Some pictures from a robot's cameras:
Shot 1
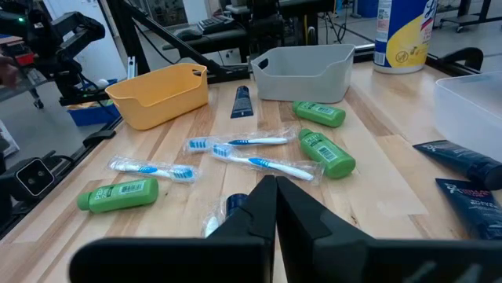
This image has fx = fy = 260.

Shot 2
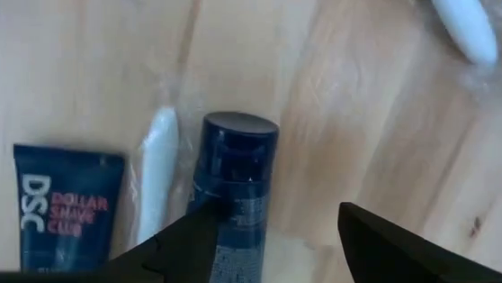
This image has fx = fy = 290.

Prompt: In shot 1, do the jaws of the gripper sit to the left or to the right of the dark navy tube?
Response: Left

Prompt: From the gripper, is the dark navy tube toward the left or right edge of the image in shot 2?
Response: Left

